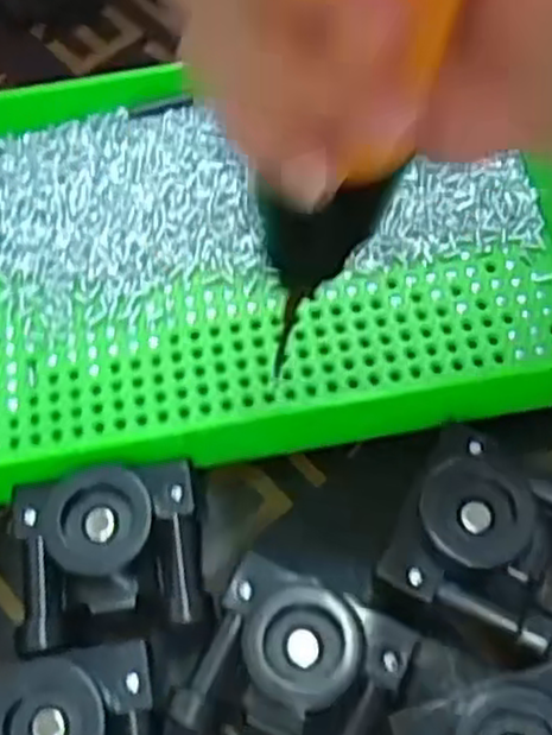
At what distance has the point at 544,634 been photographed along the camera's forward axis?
0.800 ft

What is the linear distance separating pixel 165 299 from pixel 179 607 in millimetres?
110

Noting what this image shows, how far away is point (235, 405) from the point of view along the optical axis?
293 millimetres

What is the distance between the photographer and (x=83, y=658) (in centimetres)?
24.4

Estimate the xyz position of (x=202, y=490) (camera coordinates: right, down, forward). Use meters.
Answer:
(-0.023, 0.039, 0.286)

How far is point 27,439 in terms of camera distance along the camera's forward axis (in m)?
0.291

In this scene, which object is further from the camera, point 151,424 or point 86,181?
point 86,181

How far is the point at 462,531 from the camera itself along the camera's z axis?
251 mm

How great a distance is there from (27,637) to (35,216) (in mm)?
150

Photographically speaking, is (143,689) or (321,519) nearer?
(143,689)

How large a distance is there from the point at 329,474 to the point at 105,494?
0.246ft

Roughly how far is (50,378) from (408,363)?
119 mm

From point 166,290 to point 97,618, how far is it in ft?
0.380

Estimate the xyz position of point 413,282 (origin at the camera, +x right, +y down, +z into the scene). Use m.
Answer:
(0.047, -0.029, 0.311)

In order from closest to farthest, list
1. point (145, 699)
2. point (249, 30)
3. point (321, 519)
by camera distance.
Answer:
point (249, 30), point (145, 699), point (321, 519)

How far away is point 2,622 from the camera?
27.5cm

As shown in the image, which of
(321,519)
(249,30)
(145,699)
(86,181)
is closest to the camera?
(249,30)

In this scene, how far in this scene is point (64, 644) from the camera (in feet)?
0.806

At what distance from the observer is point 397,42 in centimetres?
13.6

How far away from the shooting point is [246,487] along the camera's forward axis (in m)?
0.289

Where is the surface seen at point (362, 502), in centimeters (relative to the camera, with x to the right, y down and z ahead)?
(2.8, 4.4, 29.2)

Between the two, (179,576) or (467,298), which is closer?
(179,576)
